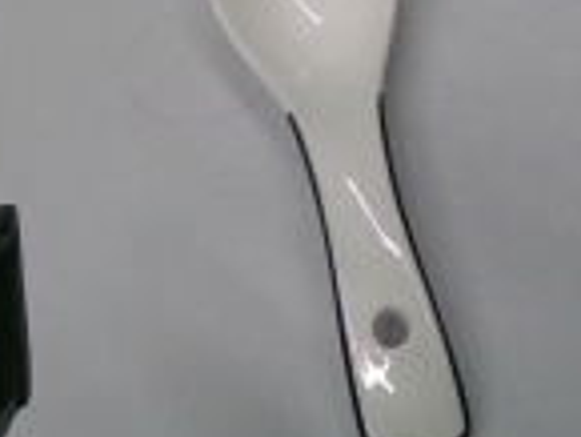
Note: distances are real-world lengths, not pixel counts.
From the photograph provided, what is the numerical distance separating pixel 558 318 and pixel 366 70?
0.07 metres

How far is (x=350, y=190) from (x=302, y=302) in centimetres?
2.3

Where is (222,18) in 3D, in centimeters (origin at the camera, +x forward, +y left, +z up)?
(18.8, 1.4, 4.3)

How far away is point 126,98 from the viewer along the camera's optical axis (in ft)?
0.64

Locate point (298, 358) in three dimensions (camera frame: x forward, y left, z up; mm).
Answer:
(150, -2, -24)

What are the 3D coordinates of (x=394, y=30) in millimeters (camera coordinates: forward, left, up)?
(191, -23, 42)

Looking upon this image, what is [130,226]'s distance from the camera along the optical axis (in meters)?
0.17

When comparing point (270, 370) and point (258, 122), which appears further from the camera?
point (258, 122)

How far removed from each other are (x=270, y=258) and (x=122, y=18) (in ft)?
0.27

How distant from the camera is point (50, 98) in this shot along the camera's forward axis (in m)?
0.20

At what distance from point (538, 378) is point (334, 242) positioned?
4.3 cm

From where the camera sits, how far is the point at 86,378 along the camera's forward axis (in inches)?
6.17

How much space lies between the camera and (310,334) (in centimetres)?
15.2

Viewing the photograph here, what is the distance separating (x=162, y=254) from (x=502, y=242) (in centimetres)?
6.4

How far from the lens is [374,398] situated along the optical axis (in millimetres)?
142

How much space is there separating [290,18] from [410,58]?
29mm

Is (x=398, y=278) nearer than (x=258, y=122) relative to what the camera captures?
Yes

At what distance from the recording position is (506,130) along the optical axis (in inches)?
6.59

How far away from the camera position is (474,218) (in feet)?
0.52

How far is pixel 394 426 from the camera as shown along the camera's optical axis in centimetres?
13.9
